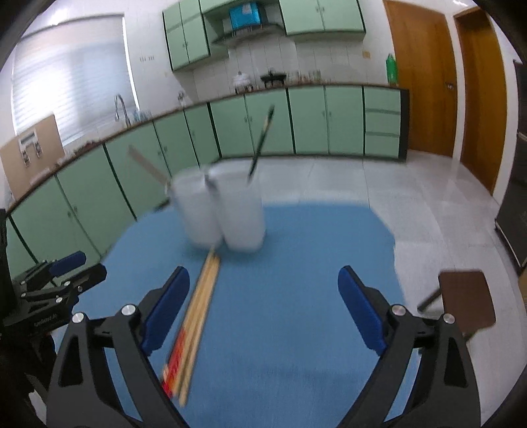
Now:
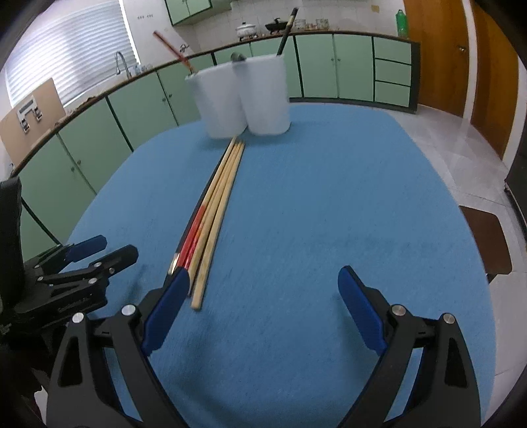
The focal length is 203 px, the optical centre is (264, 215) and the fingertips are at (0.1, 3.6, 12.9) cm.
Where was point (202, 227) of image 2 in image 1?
[184, 345]
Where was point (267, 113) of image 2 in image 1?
[242, 230]
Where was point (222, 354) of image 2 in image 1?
out of view
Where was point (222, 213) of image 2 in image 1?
[200, 335]
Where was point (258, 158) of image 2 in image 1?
[232, 281]
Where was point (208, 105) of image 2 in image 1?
[186, 215]
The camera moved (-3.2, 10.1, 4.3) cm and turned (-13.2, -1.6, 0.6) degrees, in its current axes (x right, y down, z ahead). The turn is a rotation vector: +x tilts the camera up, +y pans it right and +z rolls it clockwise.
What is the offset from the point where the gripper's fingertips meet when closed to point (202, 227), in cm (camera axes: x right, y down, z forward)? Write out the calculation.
In image 1: (184, 345)
Lens distortion: too large to triangulate
Depth by eye ≈ 18.6 cm
Right of the camera ≈ -5.9 cm
Down from the camera ≈ 1.1 cm
From the fingertips = (right, down, depth) - fingertips = (-5.9, 1.1, 18.6) - (0.1, 3.6, 12.9) = (-6.0, -2.5, 5.7) cm
Would closing now pinch that exact spot? no
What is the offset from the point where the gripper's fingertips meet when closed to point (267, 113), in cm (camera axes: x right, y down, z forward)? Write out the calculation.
In image 1: (242, 230)
Lens distortion: too large to triangulate
Depth by eye ≈ 26.9 cm
Right of the camera ≈ 0.5 cm
Down from the camera ≈ -15.0 cm
From the fingertips = (right, down, depth) - fingertips = (0.5, -15.0, 26.9) - (0.1, 3.6, 12.9) = (0.4, -18.6, 14.0) cm
Would closing now pinch that exact spot? no
